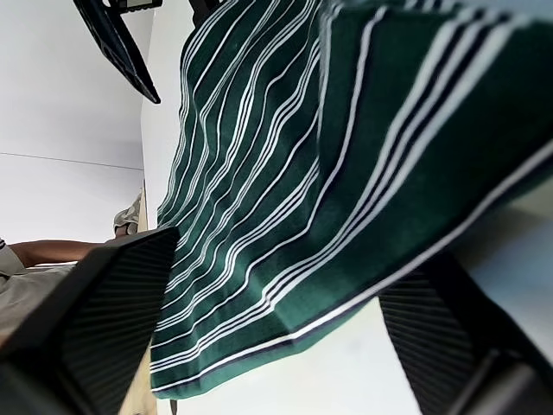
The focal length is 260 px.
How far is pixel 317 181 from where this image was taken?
0.114 meters

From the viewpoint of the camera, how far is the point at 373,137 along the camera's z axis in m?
0.089

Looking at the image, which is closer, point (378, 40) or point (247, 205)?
point (378, 40)

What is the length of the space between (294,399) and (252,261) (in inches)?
2.82

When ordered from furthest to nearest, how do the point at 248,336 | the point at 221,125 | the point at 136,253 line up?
the point at 221,125
the point at 248,336
the point at 136,253

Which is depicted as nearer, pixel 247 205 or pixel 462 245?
pixel 462 245

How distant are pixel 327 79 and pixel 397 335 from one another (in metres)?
0.095

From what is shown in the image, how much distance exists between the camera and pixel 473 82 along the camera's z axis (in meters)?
0.068

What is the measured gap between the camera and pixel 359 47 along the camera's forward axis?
89 millimetres

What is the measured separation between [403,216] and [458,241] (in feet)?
0.052

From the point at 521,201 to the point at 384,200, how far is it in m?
0.033

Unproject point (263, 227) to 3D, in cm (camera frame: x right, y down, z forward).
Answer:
(-0.8, 0.4, 15.0)

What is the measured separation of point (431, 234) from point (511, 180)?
2.3 centimetres

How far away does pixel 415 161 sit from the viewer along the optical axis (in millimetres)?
79

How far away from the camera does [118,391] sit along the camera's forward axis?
63 millimetres

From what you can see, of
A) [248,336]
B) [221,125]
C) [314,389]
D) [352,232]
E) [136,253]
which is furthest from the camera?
[221,125]

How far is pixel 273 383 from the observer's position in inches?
5.61

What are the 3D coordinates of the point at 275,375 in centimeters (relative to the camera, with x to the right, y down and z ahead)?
(-0.1, 8.4, 14.2)

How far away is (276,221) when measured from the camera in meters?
0.141

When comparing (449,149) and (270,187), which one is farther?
(270,187)

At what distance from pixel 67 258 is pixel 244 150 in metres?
1.047

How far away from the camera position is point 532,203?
6.3 cm

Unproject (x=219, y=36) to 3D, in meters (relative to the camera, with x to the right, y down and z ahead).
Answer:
(-0.037, -0.121, 0.173)
